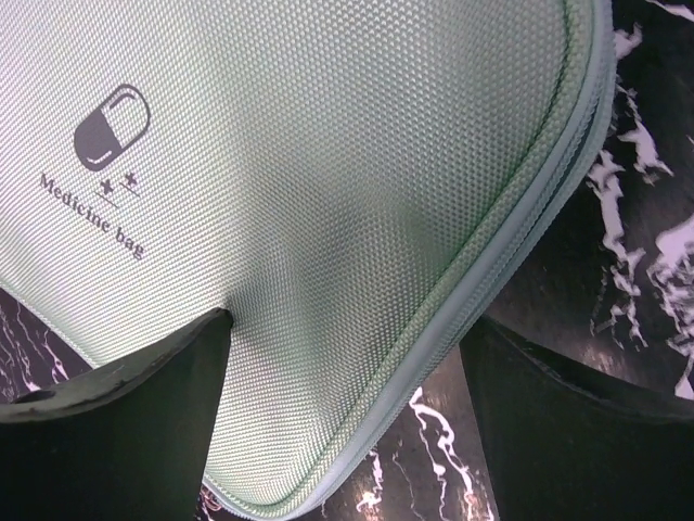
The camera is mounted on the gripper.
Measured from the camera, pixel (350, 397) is 13.5 centimetres away.
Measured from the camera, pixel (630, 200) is 16.8 centimetres away.
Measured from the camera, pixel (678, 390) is 17.9 centimetres away.
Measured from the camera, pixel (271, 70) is 12.2 centimetres away.
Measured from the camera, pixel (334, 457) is 14.1 centimetres away.
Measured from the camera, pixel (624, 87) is 16.0 centimetres away.
